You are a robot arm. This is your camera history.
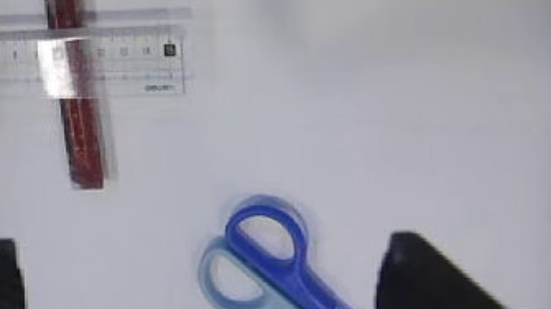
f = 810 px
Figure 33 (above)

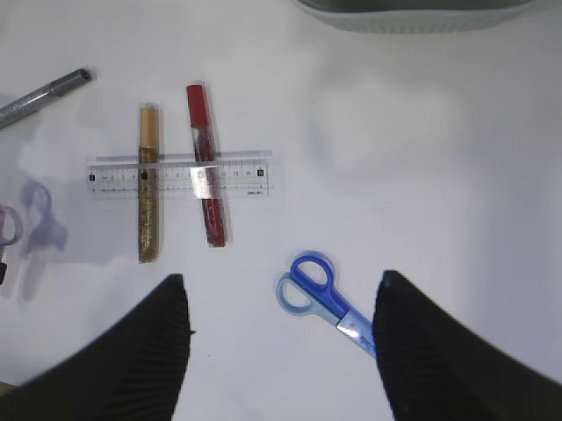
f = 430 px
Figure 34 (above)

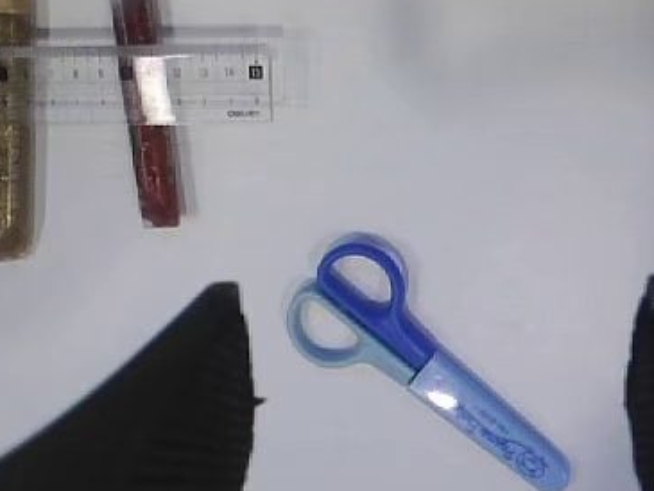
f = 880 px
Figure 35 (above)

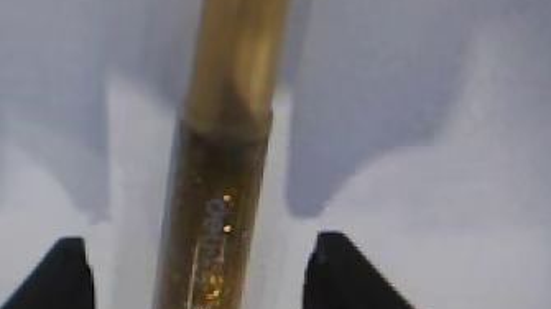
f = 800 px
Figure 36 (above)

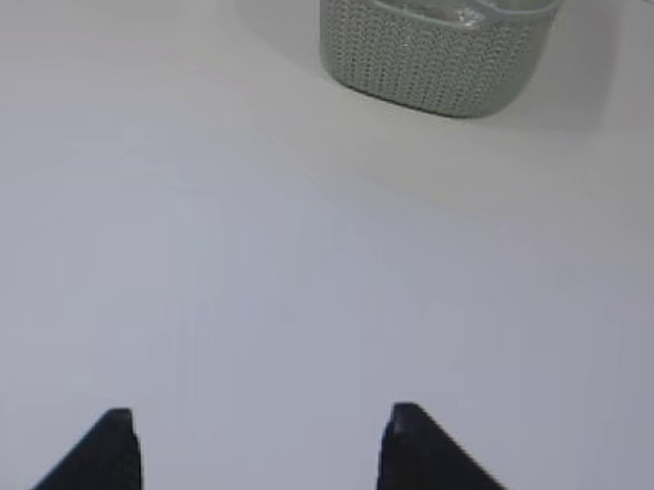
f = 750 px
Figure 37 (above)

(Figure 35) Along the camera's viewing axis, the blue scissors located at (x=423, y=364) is 330 millimeters out.
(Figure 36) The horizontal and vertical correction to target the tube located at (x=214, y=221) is 3 millimeters right and 3 millimeters up.
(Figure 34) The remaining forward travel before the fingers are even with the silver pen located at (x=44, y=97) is 285 millimeters.
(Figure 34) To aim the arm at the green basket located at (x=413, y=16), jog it 68 millimeters right and 65 millimeters up.
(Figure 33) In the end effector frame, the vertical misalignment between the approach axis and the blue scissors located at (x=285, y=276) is 135 millimeters down.
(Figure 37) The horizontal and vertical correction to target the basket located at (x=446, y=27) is 118 millimeters right and 19 millimeters up.
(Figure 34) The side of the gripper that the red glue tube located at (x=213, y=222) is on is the left.
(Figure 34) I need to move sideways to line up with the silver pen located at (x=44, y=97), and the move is 199 millimeters left.
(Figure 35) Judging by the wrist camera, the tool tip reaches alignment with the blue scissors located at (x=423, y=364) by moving down.
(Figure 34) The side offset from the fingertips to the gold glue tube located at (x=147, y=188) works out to 105 millimeters left.
